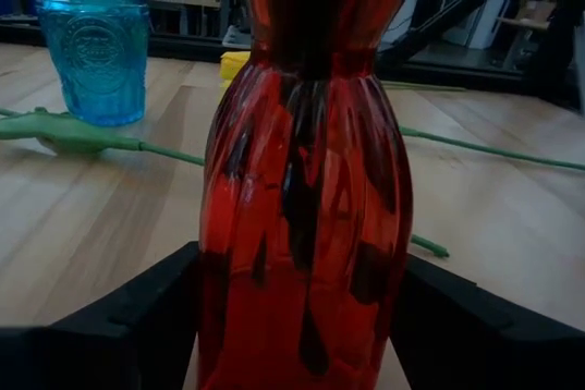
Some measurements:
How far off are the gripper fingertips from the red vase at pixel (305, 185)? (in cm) 5.0 centimeters
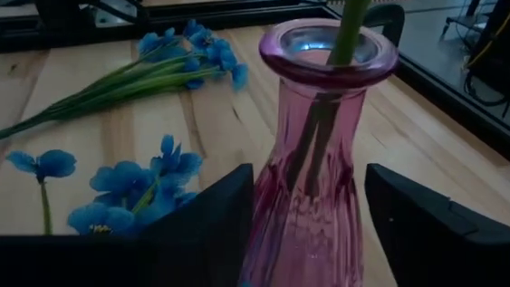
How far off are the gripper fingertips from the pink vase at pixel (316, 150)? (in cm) 2.9 centimeters
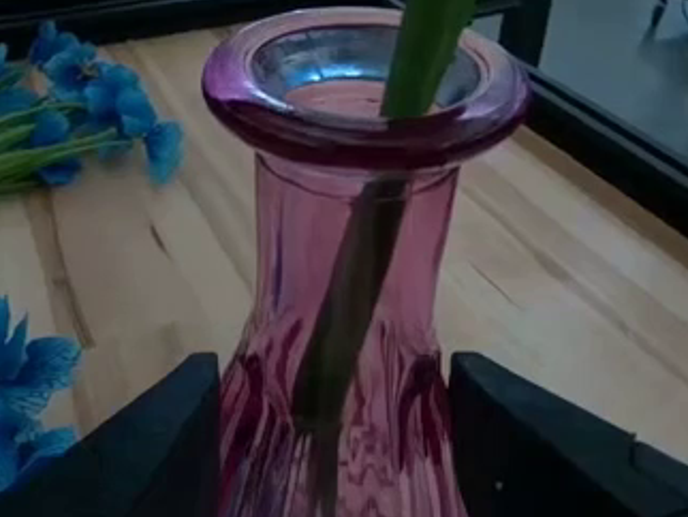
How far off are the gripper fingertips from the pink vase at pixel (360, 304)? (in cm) 2.8 centimeters
